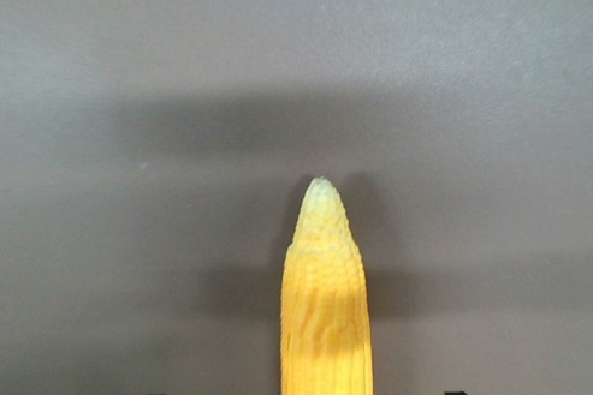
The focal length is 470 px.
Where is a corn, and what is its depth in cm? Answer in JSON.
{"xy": [326, 324], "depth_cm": 21.8}
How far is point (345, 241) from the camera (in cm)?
22.2
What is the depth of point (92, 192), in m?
0.25
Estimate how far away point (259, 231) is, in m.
0.25
